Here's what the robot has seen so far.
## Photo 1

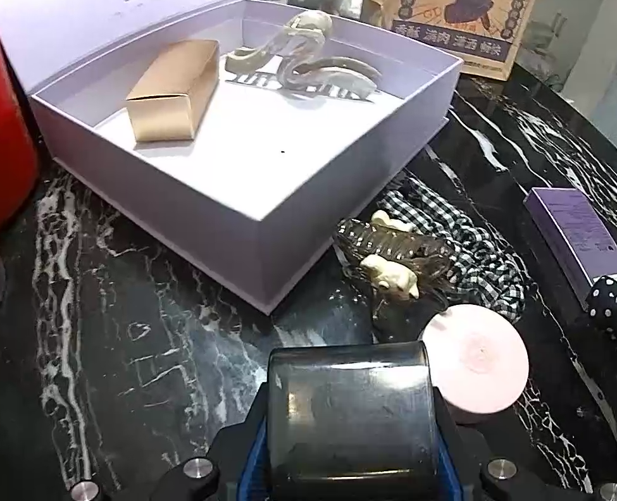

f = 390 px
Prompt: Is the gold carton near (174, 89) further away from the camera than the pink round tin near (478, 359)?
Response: Yes

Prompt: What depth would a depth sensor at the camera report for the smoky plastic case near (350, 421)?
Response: Around 8.8 centimeters.

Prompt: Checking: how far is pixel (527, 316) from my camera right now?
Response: Depth: 18.0 centimeters.

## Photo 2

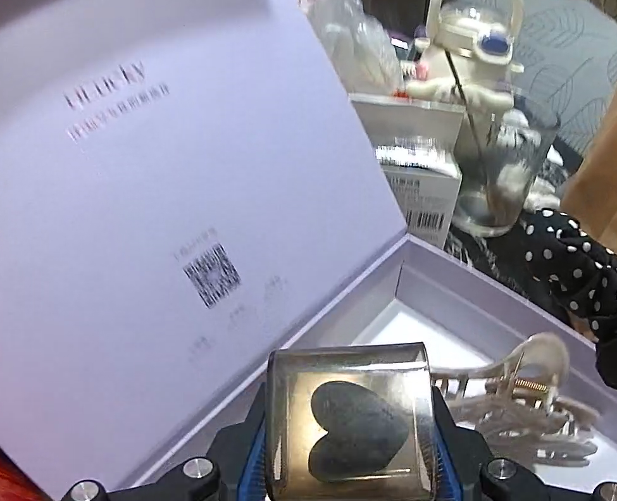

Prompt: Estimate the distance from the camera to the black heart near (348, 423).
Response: That's 8.6 centimeters.

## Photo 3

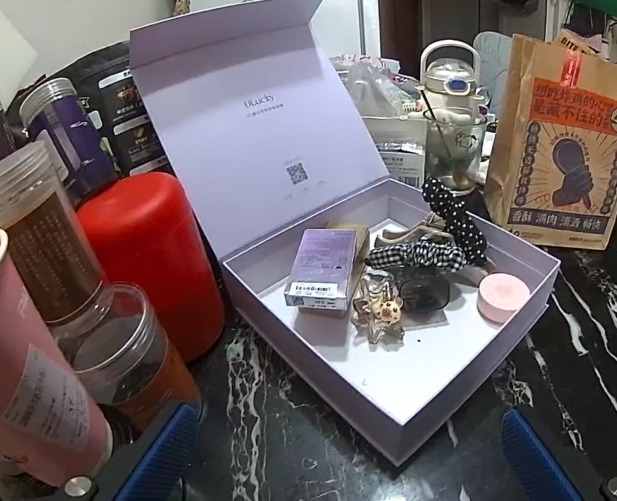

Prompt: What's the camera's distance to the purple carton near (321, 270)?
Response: The purple carton near (321, 270) sits about 32.5 centimeters away.

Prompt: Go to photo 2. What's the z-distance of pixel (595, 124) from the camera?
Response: 41.5 centimeters or so.

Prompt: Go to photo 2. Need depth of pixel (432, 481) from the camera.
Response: Estimated at 7.6 centimeters.

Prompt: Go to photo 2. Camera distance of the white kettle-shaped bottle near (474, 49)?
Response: Roughly 28.4 centimeters from the viewpoint.

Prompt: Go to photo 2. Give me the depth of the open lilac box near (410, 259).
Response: I'd estimate 22.4 centimeters.

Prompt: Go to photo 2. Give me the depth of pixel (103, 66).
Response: It's 12.6 centimeters away.

